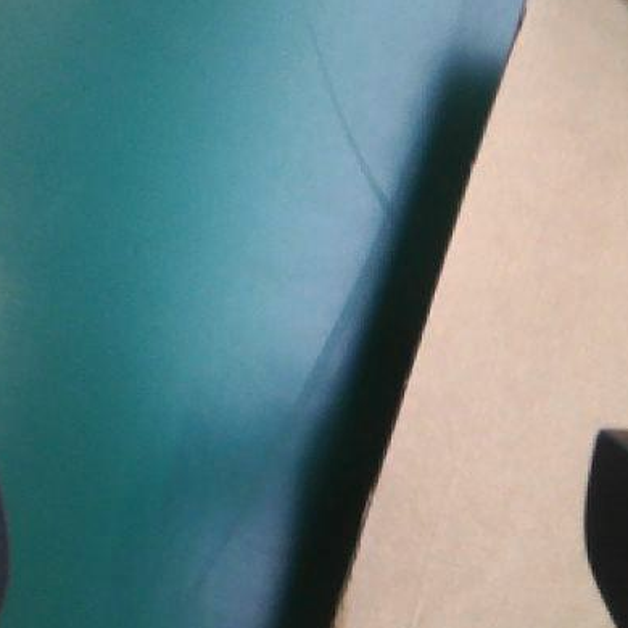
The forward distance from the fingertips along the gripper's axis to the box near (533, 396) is 12 cm.
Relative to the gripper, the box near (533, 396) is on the right.
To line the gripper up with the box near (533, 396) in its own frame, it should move 8 cm to the right and 5 cm down.
